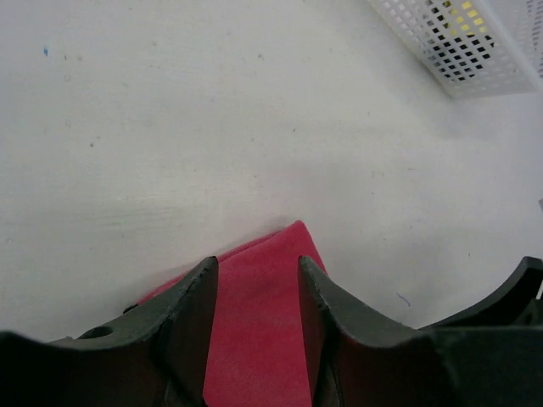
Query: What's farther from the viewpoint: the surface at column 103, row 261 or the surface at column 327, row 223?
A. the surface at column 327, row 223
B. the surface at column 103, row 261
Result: A.
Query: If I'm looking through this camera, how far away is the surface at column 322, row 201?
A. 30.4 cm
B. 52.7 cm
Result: A.
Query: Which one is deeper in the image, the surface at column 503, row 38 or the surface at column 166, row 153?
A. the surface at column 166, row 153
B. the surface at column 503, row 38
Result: B.
